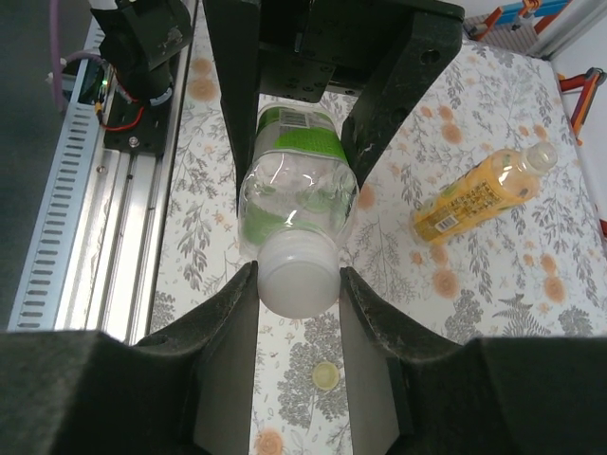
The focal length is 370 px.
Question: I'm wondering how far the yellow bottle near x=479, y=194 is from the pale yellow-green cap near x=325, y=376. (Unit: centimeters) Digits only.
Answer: 26.9

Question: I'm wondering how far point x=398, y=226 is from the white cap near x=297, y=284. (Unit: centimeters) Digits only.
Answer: 41.9

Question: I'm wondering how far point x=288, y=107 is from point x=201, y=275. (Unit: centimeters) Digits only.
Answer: 27.2

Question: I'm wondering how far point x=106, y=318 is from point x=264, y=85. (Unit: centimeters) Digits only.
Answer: 31.6

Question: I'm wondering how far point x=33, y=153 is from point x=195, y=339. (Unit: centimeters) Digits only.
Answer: 47.4

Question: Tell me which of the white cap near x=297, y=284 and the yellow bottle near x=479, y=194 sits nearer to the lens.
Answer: white cap

